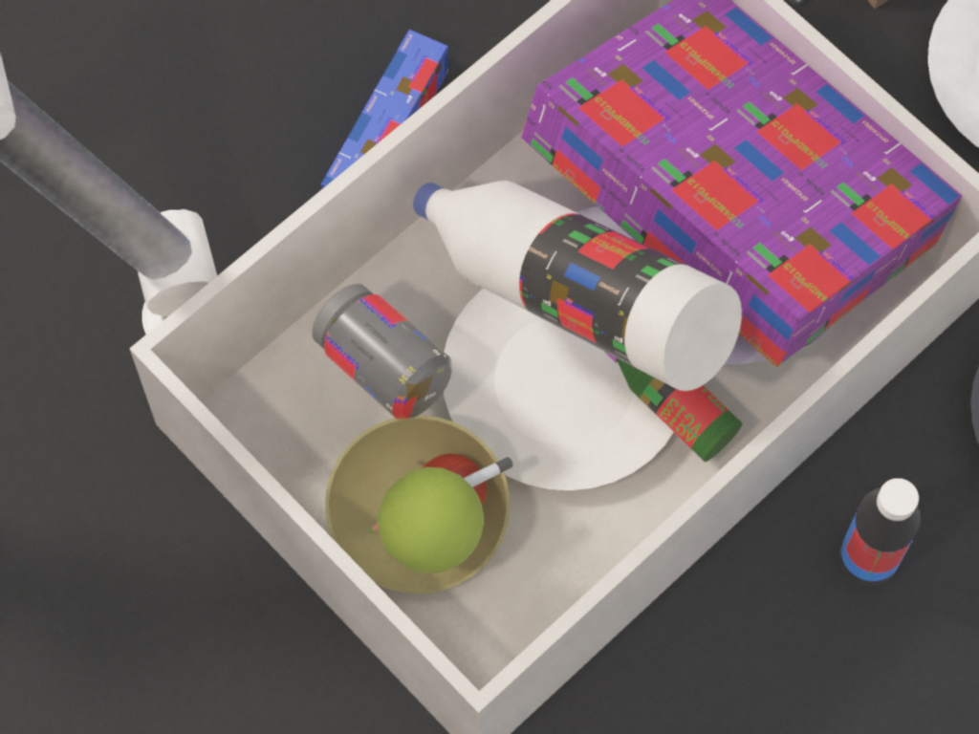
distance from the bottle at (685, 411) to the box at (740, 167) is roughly 21 centimetres
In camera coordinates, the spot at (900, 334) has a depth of 195 centimetres.
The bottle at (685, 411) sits 200 centimetres from the camera.
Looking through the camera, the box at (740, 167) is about 196 centimetres away.
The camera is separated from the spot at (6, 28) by 221 centimetres.
